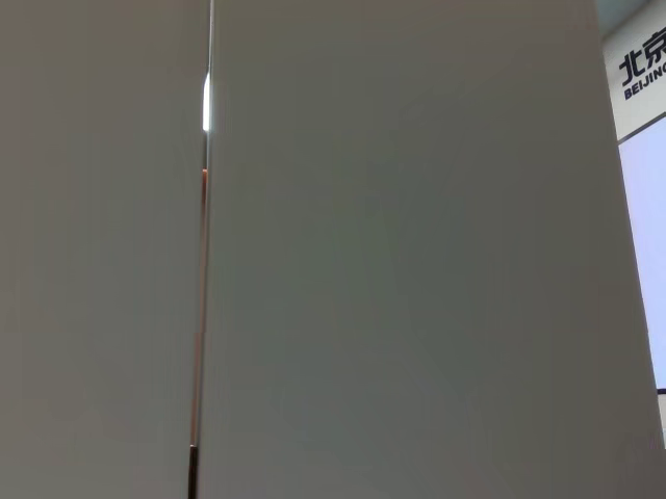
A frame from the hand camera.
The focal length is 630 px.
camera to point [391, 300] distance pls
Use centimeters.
53.0 centimeters
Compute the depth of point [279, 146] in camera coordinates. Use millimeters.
529 millimeters
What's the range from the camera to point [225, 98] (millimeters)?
523 millimeters
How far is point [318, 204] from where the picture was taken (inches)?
20.8 inches
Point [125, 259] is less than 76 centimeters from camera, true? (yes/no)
yes
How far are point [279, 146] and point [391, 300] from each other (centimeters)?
16.1 centimeters
